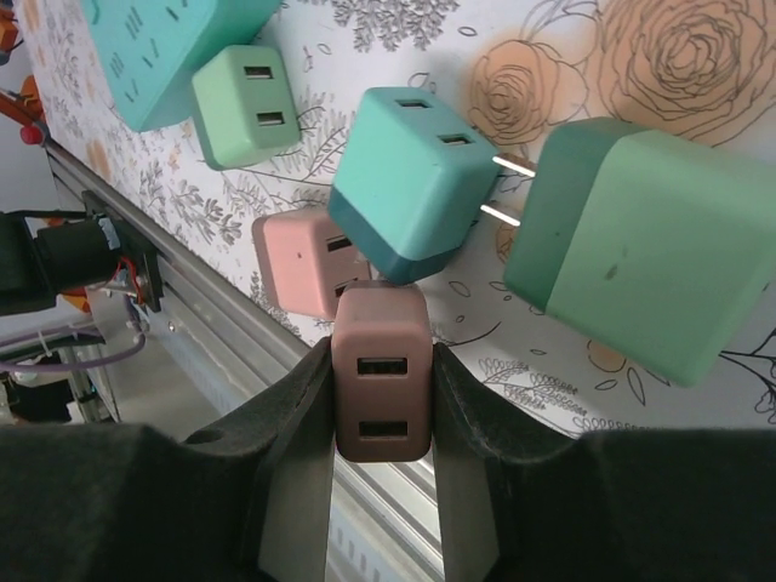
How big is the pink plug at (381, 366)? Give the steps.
Physical span ≈ 5.2 cm
Edge pixels: (381, 281), (381, 461)
Span in the image = 461 - 281 = 180 px
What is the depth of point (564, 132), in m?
0.094
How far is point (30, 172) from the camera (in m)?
0.670
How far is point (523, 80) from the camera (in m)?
0.122
